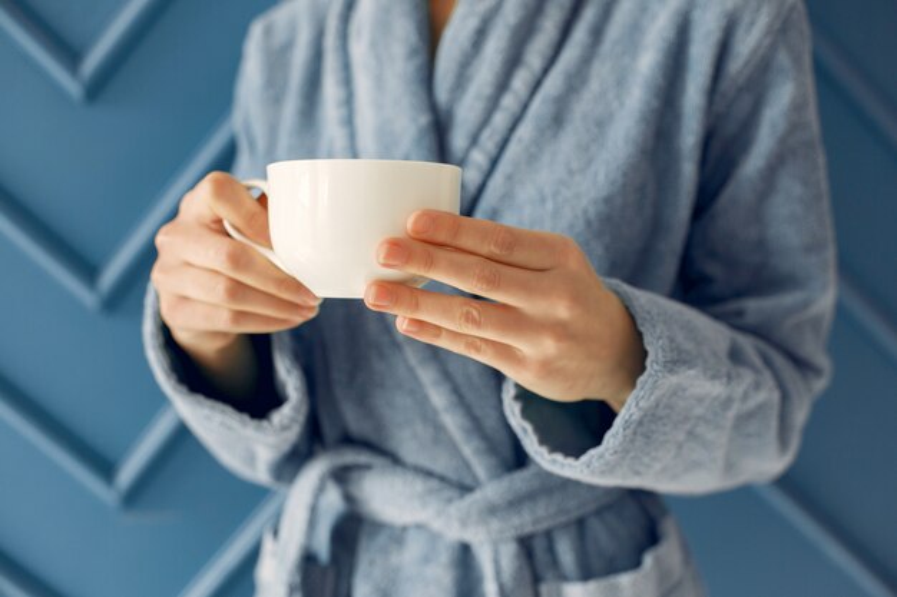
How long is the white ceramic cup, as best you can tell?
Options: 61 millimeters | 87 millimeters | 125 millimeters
125 millimeters
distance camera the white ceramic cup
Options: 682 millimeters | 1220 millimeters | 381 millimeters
682 millimeters
